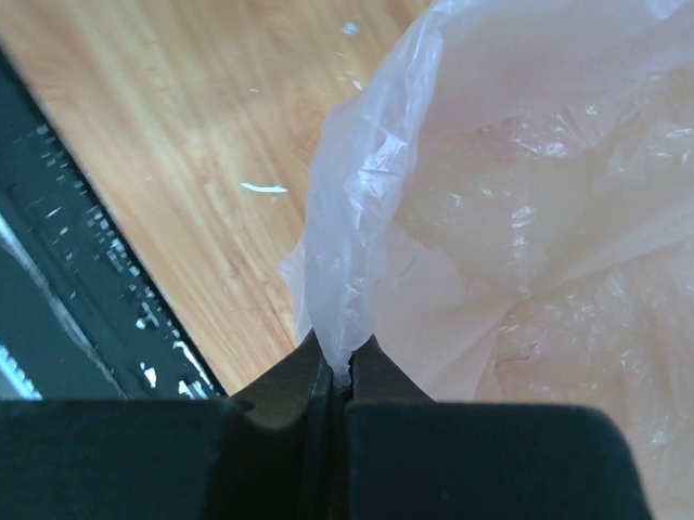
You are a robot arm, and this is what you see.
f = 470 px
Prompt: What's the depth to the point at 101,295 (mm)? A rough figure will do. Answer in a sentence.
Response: The point at 101,295 sits 367 mm from the camera.

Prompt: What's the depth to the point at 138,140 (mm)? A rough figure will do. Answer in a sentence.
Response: The point at 138,140 sits 351 mm from the camera.

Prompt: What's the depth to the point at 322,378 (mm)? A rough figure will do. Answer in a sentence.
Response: The point at 322,378 sits 89 mm from the camera.

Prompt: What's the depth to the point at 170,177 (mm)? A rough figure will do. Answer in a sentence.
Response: The point at 170,177 sits 357 mm from the camera.

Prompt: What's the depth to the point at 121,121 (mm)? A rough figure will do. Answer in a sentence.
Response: The point at 121,121 sits 348 mm from the camera.

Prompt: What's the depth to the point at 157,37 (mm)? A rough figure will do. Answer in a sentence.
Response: The point at 157,37 sits 340 mm from the camera.

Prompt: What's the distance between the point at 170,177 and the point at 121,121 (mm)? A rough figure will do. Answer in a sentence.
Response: A straight line from the point at 170,177 to the point at 121,121 would be 52 mm long.

